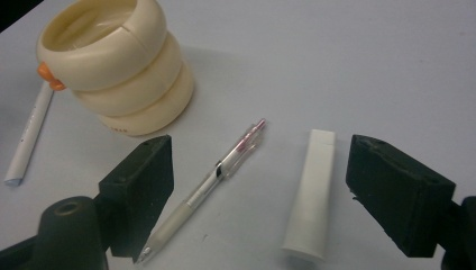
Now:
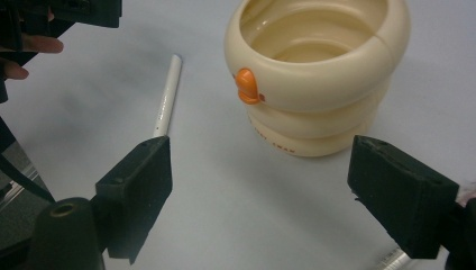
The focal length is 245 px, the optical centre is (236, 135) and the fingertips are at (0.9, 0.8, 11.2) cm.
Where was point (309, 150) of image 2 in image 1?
[137, 127]
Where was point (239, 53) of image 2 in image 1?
[39, 53]
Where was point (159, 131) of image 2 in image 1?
[24, 143]
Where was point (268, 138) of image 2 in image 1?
[107, 125]
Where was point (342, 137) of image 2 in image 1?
[160, 111]
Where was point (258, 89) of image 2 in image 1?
[53, 75]
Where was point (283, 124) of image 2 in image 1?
[97, 104]
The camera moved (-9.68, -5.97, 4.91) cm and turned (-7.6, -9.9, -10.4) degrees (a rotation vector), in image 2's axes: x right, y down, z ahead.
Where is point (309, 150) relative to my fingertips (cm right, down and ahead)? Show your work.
Match in image 1: (137, 127)
Lens distortion: small
With the camera's turn undone = (137, 127) rotated by (7.6, 9.9, 10.4) degrees = (188, 82)
Shift in x = 188 - 309 = -121 px
Pixels from centre = 188 - 236 = -48 px
Depth = (focal length · move right - pixels from centre · move ahead) / shift = (245 · (-9.68) - (-48) · 4.91) / (-121) = (-2371.6 - (-235.68)) / (-121) = -2135.92 / (-121) = 17.7 cm
Right of the camera = (x - centre x) · depth / focal length = (309 - 236) · 17.7 / 245 = 5.3 cm
Down from the camera = (y - centre y) · depth / focal length = (150 - 135) · 17.7 / 245 = 1.1 cm
Offset = (right, down, depth) - fingertips = (5.3, 1.1, 17.7) - (0.9, 0.8, 11.2) = (4.4, 0.3, 6.5) cm
Would the fingertips close on that exact spot? no
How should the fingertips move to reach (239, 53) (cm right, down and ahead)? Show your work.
Match in image 1: (39, 53)
Lens distortion: small
With the camera's turn undone = (39, 53) rotated by (7.6, 9.9, 10.4) degrees = (110, -3)
Shift in x = 110 - 239 = -129 px
Pixels from centre = 110 - 236 = -126 px
Depth = (focal length · move right - pixels from centre · move ahead) / shift = (245 · (-9.68) - (-126) · 4.91) / (-129) = (-2371.6 - (-618.66)) / (-129) = -1752.94 / (-129) = 13.6 cm
Right of the camera = (x - centre x) · depth / focal length = (239 - 236) · 13.6 / 245 = 0.2 cm
Down from the camera = (y - centre y) · depth / focal length = (53 - 135) · 13.6 / 245 = -4.6 cm
Offset = (right, down, depth) - fingertips = (0.2, -4.6, 13.6) - (0.9, 0.8, 11.2) = (-0.7, -5.4, 2.4) cm
Would the fingertips close on that exact spot? no
